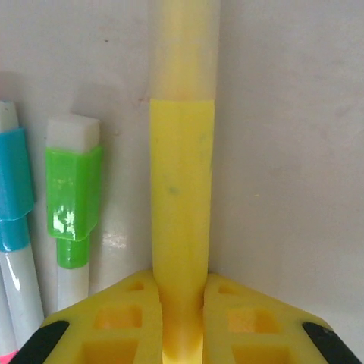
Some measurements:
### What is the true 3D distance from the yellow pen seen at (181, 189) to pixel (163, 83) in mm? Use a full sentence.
distance from the yellow pen seen at (181, 189) to pixel (163, 83) is roughly 23 millimeters

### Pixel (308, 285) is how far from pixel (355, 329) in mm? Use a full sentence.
The segment joining pixel (355, 329) and pixel (308, 285) has a length of 23 millimeters.

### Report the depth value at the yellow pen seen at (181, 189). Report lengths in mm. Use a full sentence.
Along the camera's viewing axis, the yellow pen seen at (181, 189) is 67 millimeters out.

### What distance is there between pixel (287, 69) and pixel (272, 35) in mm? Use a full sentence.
A straight line from pixel (287, 69) to pixel (272, 35) would be 8 millimeters long.

